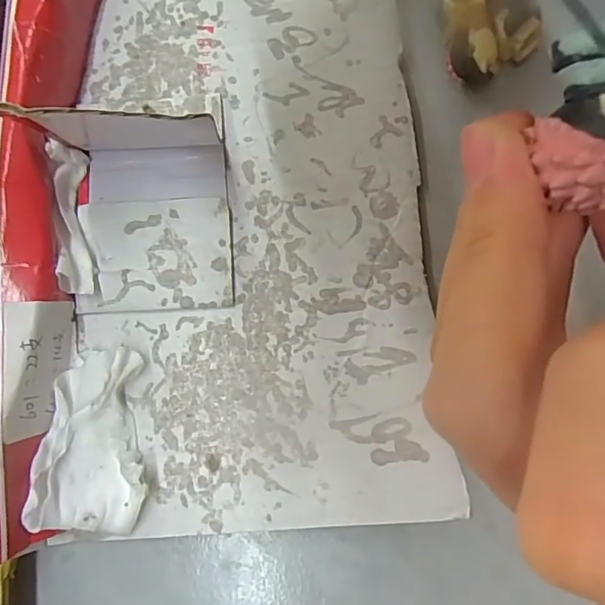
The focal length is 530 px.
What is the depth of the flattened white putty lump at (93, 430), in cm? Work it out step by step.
Edges: (91, 349), (83, 532)
Real size ≈ 5.6 cm
Size in pixels = √((91 - 83)² + (532 - 349)²) = 183 px
Distance from the camera = focal length × real size / size in pixels = 530 × 5.6 / 183 = 16.2 cm
